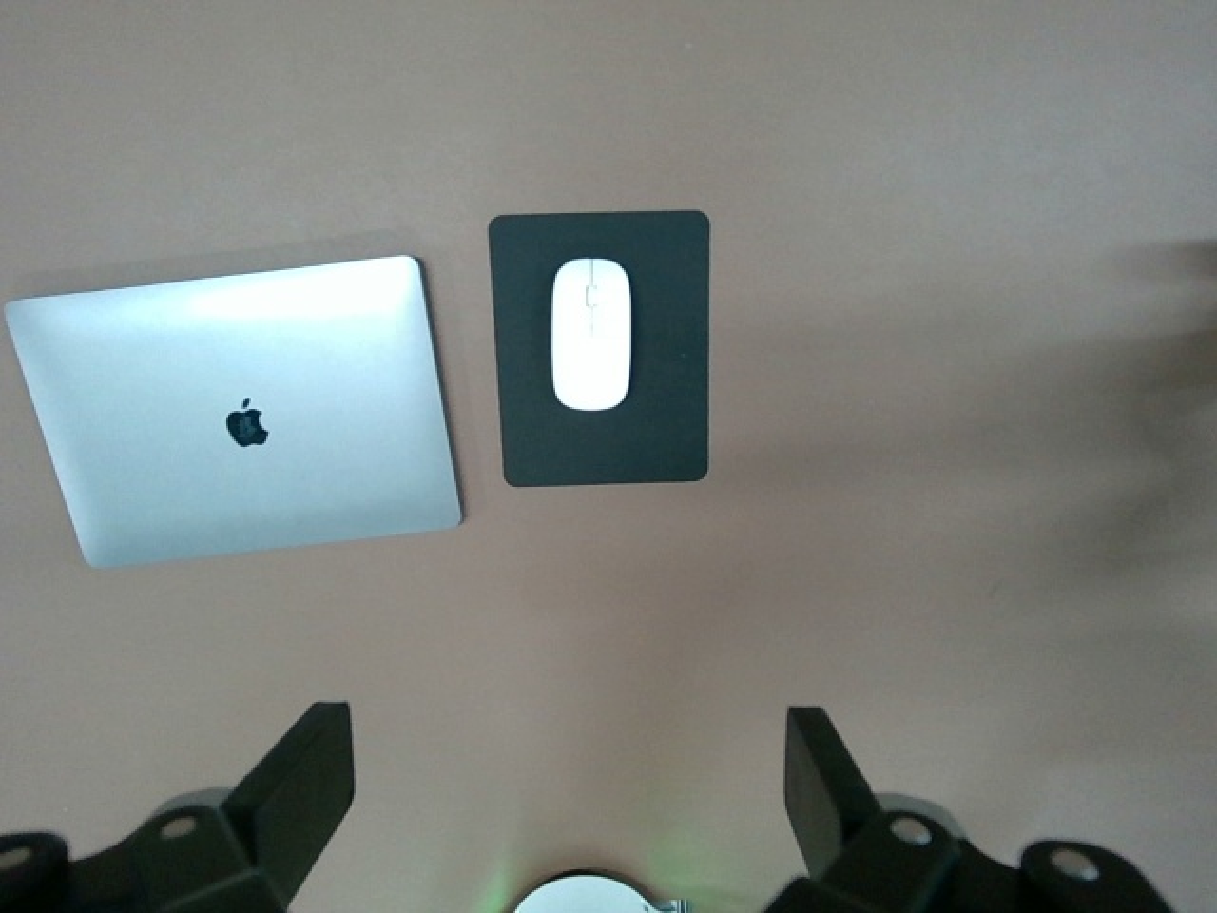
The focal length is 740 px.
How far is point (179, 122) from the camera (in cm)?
51.2
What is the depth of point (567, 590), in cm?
61.9
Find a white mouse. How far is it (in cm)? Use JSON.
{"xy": [590, 331], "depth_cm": 54.1}
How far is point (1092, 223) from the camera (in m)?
0.564
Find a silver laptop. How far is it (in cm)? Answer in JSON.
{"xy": [259, 409], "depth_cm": 55.9}
